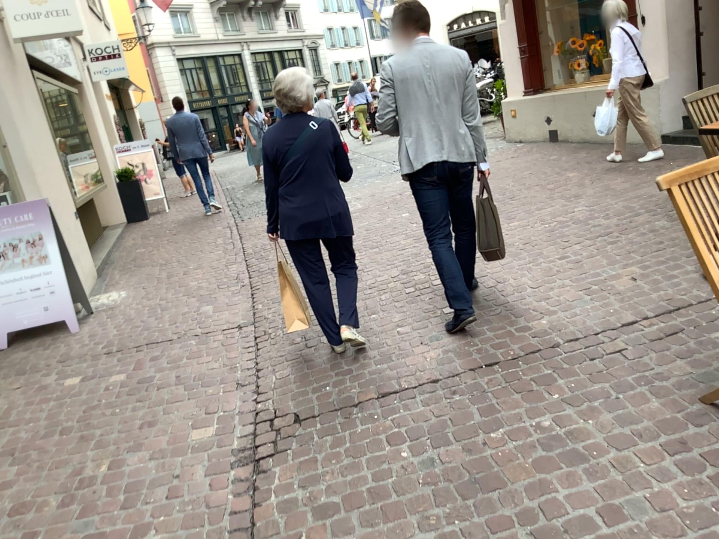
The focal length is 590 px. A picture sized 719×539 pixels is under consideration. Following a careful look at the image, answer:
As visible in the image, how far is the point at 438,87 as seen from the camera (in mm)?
3164

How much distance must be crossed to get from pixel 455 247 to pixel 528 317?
56 centimetres

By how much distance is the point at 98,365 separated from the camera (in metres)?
4.07

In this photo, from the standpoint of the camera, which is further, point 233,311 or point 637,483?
point 233,311

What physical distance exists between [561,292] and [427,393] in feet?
3.92

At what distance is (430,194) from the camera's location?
3.34m

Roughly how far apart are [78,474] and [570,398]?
7.42 ft

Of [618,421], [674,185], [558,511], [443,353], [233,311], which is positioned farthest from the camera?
[233,311]

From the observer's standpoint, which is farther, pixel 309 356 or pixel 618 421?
pixel 309 356

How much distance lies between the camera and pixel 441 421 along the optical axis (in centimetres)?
259

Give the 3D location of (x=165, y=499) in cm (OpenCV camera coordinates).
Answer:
(-79, 97, 250)

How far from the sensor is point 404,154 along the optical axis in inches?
129

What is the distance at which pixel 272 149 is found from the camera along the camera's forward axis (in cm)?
318

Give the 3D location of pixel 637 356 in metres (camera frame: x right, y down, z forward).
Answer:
(1.28, 0.39, 2.68)

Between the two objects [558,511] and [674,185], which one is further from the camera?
[674,185]

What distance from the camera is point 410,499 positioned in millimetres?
2176

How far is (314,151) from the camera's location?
308cm

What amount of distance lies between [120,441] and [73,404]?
2.30 feet

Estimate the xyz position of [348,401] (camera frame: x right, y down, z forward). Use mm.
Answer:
(-24, 654, 2951)

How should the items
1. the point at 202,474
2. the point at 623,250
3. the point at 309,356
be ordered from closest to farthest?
the point at 202,474 < the point at 309,356 < the point at 623,250

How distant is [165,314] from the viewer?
4.89m

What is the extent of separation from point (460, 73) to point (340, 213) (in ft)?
3.28

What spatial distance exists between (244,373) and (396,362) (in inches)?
37.8
